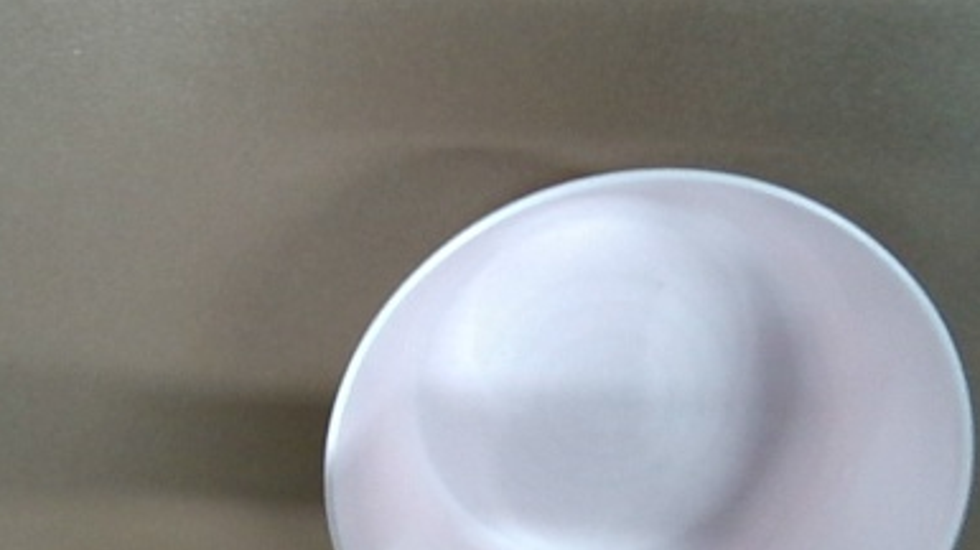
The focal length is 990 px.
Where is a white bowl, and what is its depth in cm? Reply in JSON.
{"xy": [663, 383], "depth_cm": 22.3}
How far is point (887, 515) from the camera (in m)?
0.200
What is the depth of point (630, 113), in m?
0.208
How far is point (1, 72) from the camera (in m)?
0.206
